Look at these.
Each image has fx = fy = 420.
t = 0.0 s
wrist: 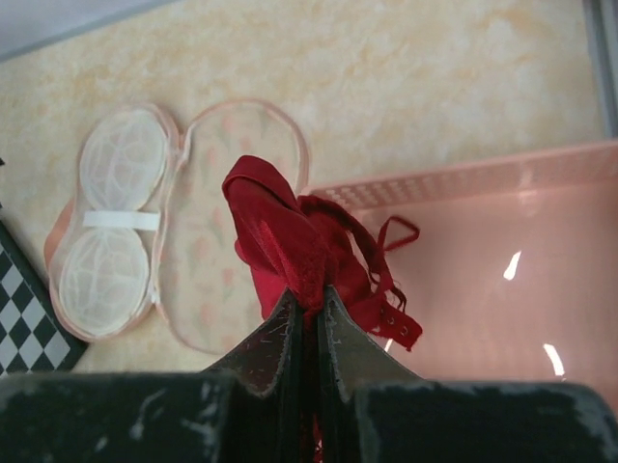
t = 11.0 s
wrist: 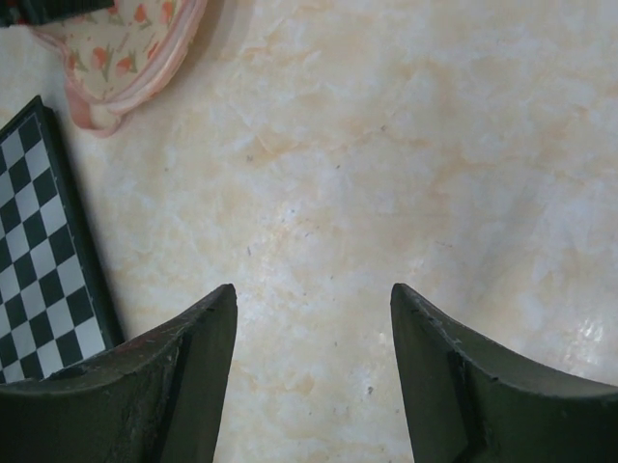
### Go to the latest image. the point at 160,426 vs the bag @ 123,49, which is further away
The bag @ 123,49

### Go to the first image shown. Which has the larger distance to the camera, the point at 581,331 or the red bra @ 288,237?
The point at 581,331

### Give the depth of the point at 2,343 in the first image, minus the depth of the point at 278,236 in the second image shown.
0.246 m

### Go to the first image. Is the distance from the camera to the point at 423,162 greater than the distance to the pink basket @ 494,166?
Yes

